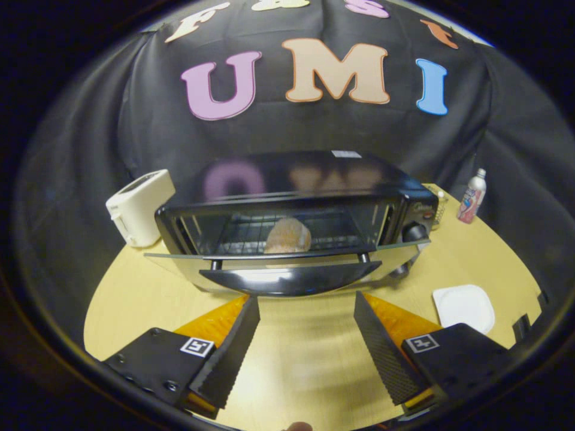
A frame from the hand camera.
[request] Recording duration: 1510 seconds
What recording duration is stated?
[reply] 1510 seconds
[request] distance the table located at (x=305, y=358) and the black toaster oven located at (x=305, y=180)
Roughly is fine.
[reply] 26 cm.
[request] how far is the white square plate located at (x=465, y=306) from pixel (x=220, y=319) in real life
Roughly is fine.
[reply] 38 cm.
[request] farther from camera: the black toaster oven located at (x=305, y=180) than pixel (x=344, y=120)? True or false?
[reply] False.
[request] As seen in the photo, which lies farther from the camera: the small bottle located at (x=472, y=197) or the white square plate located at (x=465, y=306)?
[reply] The small bottle.
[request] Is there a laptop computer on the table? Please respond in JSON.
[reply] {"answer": "no"}
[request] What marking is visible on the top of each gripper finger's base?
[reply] Each base bears a square black-and-white fiducial-style marker.
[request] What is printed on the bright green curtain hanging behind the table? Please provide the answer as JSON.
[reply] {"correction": "The curtain is black, not bright green.", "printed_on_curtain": null, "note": "Colourful cut-out letters are displayed in front of it."}
